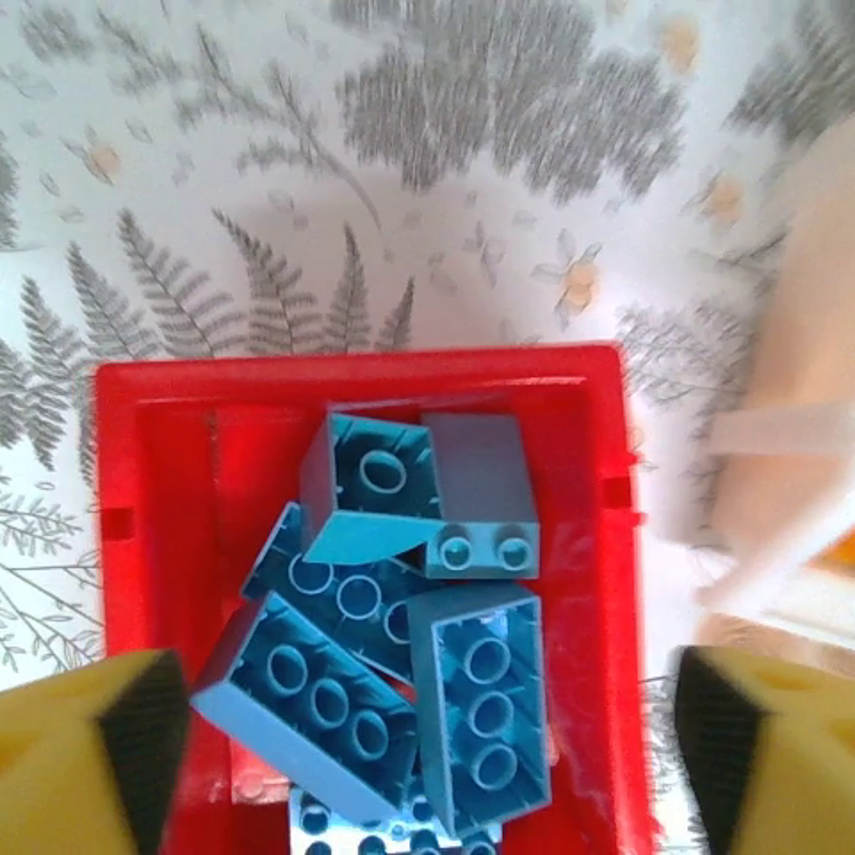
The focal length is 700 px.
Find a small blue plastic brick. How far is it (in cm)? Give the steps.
Position in the image: (280, 690)
Opposite edges: (219, 641), (410, 776)
Size in pixels = sqrt((410 - 219)^2 + (776 - 641)^2) = 234 px
Real size: about 6.5 cm
Distance = focal length * real size / size in pixels = 700 * 6.5 / 234 = 19.4 cm
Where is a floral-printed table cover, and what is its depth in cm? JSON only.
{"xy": [82, 186], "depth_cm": 22.5}
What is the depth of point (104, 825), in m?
0.07
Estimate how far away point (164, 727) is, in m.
0.09
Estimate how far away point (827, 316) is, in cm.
20.1
